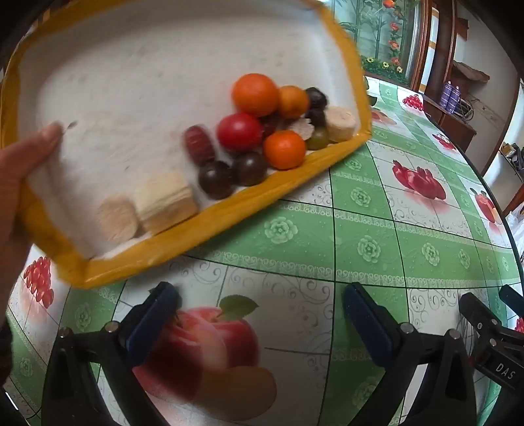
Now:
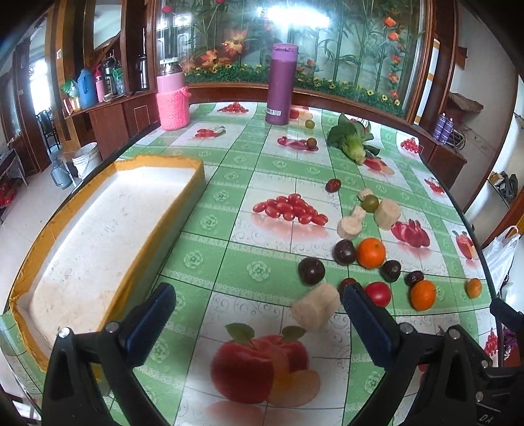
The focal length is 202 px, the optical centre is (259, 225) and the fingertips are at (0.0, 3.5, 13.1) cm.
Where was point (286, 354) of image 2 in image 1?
[223, 338]
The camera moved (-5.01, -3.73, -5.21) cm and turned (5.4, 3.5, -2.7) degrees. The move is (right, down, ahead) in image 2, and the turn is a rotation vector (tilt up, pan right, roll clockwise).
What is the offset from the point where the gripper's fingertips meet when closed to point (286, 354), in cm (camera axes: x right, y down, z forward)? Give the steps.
Same point in image 1: (223, 338)
Lens distortion: too large to triangulate
Depth ≈ 14.0 cm
Right of the camera ≈ 2.3 cm
Down from the camera ≈ 10.5 cm
From the fingertips = (right, down, depth) - fingertips = (2.3, 10.5, 14.0) - (0.0, 3.5, 13.1) = (2.3, 7.0, 0.9) cm
Would the fingertips close on that exact spot? no
